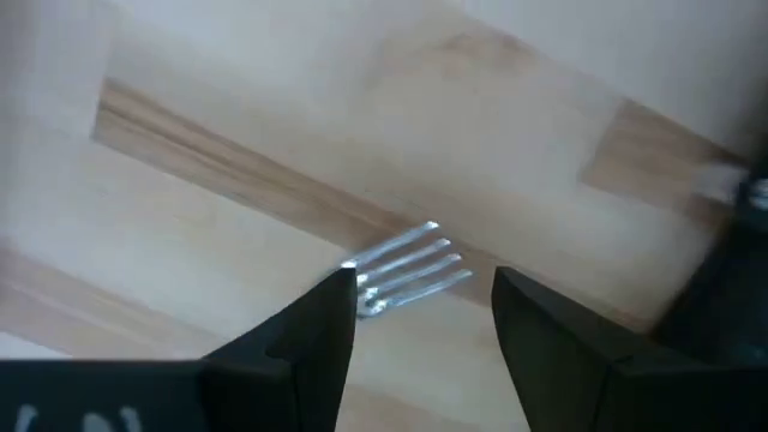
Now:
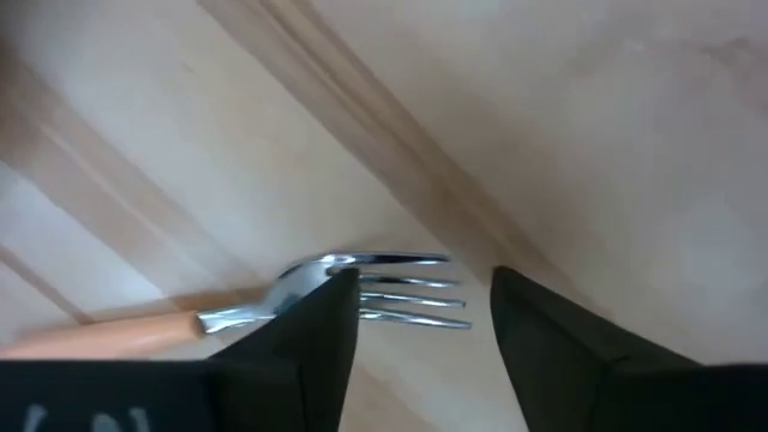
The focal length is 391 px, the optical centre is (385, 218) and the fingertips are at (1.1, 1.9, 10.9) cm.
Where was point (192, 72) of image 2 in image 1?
[107, 194]
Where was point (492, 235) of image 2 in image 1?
[372, 224]
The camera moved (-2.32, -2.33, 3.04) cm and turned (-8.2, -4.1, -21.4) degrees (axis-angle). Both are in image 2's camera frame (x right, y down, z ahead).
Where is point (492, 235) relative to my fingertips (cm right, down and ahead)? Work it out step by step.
Match in image 1: (372, 224)
Lens distortion: small
With the camera's turn undone = (372, 224) rotated by (8.2, 4.1, 21.4) degrees = (409, 169)
Disparity in x = 409 - 492 = -83 px
Pixels from centre = 409 - 385 = 24 px
Depth = (focal length * move right - pixels from centre * move ahead) / disparity = (391 * (-2.32) - 24 * 3.04) / (-83) = (-907.12 - 72.96) / (-83) = -980.08 / (-83) = 11.8 cm
Right of the camera = (x - centre x) * depth / focal length = (492 - 385) * 11.8 / 391 = 3.2 cm
Down from the camera = (y - centre y) * depth / focal length = (235 - 218) * 11.8 / 391 = 0.5 cm
From the fingertips = (right, down, depth) - fingertips = (3.2, 0.5, 11.8) - (1.1, 1.9, 10.9) = (2.1, -1.4, 0.9) cm
Between the fingers? maybe
